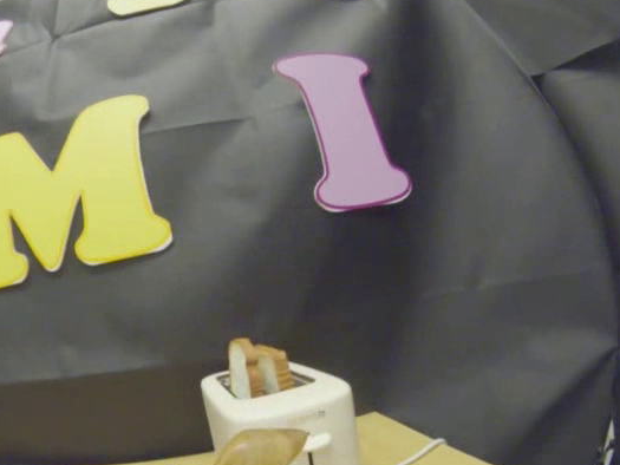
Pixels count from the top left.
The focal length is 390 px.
Given 93 cm, is the point at 233,176 nearer the camera than that? Answer: Yes.
the point at 260,372 or the white toaster seen at 279,418 nearer to camera Answer: The white toaster seen at 279,418.
Determine whether the point at 230,78 is positioned at a distance of less than 90 cm from the camera. Answer: Yes.
So how far away from us is the point at 180,380 in this picture? Roughly is fine. Answer: Approx. 49 cm.
